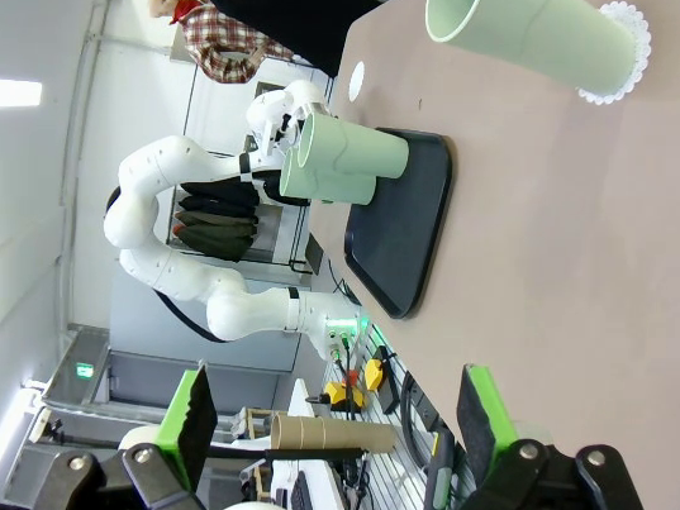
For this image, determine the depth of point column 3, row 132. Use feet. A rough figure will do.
Roughly 8 ft
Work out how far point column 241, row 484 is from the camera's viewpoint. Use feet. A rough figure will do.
Roughly 11 ft
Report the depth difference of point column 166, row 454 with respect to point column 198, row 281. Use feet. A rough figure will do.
Roughly -3 ft
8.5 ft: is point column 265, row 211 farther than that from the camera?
Yes
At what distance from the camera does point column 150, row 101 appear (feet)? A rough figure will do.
Roughly 13 ft
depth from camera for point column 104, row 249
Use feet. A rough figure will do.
Roughly 14 ft
